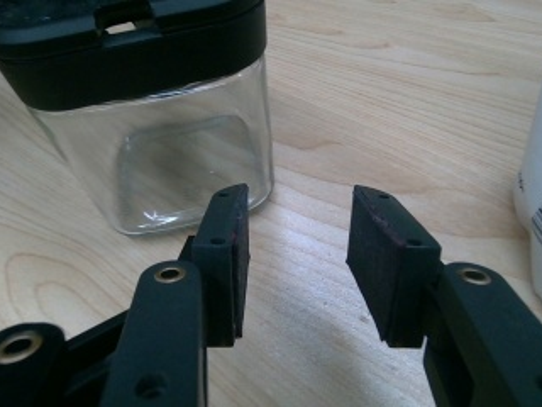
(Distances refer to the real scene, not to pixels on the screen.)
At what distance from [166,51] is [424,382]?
0.117 metres

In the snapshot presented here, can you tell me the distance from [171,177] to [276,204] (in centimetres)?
4.9

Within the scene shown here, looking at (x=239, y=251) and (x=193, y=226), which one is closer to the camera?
(x=239, y=251)

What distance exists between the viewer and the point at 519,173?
0.439 ft

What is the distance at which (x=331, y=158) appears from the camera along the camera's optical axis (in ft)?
0.563

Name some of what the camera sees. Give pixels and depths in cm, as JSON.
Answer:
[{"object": "jar", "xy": [166, 160], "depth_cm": 11.9}]

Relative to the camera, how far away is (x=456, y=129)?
0.584 feet

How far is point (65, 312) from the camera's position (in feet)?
0.434

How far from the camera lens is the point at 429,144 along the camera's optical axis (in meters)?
0.173

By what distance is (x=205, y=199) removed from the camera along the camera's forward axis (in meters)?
0.141

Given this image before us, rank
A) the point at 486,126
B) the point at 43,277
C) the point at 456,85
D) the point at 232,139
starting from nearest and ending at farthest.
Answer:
1. the point at 232,139
2. the point at 43,277
3. the point at 486,126
4. the point at 456,85

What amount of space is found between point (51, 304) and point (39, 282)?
0.012 metres

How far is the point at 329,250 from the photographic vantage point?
0.463ft

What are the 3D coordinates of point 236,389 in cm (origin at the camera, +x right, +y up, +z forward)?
(-1.1, -5.7, 11.3)

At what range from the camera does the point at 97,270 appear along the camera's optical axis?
142 mm

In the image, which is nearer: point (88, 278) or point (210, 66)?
point (210, 66)

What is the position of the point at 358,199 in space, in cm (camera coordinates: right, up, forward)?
(2.2, 0.1, 9.4)
